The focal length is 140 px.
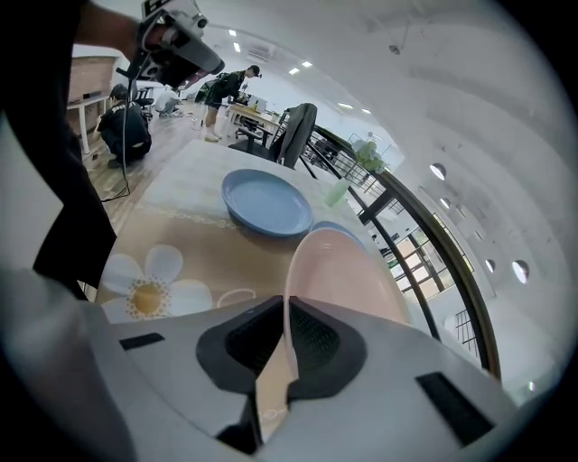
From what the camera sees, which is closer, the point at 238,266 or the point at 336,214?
the point at 238,266

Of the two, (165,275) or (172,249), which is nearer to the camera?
(165,275)

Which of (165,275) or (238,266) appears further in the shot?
(238,266)

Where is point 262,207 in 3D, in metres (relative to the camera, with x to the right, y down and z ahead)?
(-0.064, -0.057, 0.341)

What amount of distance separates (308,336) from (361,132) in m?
6.162

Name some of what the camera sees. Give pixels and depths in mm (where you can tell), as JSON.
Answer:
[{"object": "tabletop", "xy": [181, 238], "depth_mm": 198}, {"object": "printed daisy", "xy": [148, 288]}]

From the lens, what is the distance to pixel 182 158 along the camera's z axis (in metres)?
0.324

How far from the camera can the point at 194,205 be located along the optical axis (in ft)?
0.831

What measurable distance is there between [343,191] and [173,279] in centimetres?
56.9

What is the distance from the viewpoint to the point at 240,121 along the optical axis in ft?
8.192

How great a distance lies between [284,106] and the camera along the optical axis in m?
3.670

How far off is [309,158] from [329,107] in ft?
7.651

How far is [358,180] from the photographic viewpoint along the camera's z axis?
13.950 ft

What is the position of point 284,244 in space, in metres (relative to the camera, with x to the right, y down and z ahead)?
(-0.006, 0.033, 0.303)

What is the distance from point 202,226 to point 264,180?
0.248 m

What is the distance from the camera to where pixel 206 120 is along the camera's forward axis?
7.628 feet

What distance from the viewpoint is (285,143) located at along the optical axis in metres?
1.156

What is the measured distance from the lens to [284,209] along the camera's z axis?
376mm
